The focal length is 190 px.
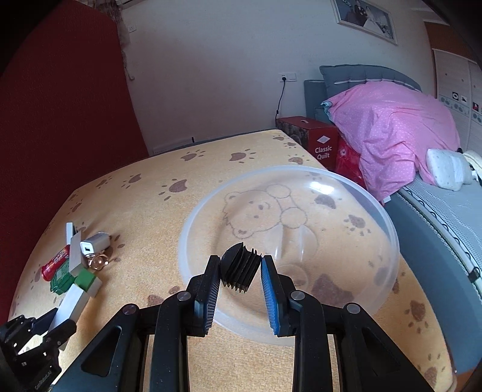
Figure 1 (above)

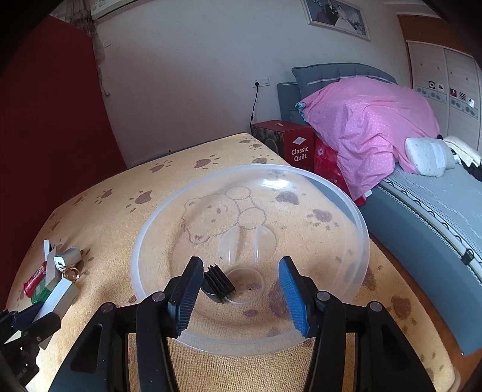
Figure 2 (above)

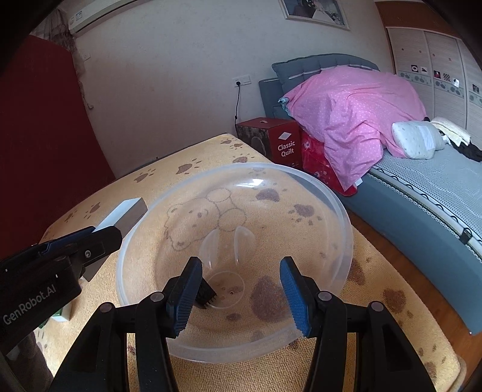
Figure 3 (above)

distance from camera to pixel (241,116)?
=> 60.9 inches
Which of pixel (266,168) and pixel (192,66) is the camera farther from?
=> pixel (192,66)
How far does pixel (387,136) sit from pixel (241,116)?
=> 48.8 inches
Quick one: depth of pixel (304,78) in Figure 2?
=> 48.1 inches
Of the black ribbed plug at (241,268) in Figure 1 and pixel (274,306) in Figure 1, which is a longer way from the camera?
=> the black ribbed plug at (241,268) in Figure 1
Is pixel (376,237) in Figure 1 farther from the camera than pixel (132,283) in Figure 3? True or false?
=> true
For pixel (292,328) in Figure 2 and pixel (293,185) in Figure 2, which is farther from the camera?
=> pixel (293,185) in Figure 2
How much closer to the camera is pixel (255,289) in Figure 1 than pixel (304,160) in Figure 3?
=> 46.3 inches
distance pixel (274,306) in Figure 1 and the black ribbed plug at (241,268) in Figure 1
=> 1.8 inches
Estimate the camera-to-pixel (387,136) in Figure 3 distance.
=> 28.6 inches
